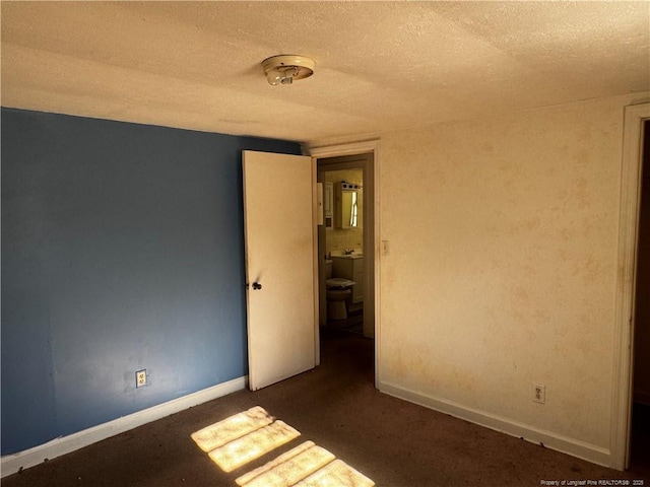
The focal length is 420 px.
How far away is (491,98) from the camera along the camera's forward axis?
2.38 m

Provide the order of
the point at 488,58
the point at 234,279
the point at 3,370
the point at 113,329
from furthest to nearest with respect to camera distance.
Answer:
the point at 234,279, the point at 113,329, the point at 3,370, the point at 488,58

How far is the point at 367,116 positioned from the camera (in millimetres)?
2779

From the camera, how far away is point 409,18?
1.32 meters

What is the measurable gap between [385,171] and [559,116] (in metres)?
1.26

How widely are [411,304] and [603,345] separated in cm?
127

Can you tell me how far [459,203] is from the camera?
118 inches

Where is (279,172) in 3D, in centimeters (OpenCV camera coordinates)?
(-39, -61, 365)

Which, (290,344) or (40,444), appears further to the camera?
(290,344)

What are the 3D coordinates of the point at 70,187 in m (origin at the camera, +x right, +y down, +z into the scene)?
(-1.59, -0.35, 2.64)

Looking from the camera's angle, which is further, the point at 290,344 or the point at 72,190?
the point at 290,344

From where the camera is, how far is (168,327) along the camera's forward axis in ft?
10.4

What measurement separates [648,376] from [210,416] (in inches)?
132

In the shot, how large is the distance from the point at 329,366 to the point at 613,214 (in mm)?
2724

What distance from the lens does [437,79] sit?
198 cm

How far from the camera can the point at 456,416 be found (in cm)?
310

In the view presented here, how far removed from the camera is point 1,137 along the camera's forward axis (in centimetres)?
238

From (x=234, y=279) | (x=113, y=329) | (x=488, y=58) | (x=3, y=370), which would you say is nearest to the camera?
(x=488, y=58)

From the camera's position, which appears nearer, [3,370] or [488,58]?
[488,58]

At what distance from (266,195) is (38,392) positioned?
81.6 inches

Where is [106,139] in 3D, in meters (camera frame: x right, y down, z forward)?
(-1.44, -0.69, 2.78)

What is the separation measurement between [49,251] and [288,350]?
2.07 meters

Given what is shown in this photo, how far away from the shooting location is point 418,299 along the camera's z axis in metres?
3.26
